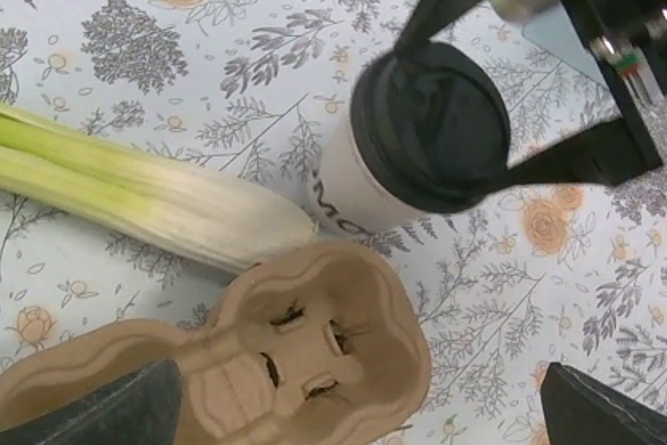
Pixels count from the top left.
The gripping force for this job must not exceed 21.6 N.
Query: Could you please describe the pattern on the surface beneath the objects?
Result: It has a print of grey leafy sprigs and orange flowers on a white background.
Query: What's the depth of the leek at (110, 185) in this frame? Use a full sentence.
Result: The leek at (110, 185) is at a depth of 32.9 cm.
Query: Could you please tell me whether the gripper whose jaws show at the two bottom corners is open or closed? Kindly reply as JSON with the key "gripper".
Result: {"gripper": "open"}
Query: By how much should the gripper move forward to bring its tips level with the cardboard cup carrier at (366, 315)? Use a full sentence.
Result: In the pointing direction, the distance still to close between the jaws and the cardboard cup carrier at (366, 315) is 13.3 cm.
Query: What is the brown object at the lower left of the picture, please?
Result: A cardboard cup carrier
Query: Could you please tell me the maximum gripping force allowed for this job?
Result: 21.6 N
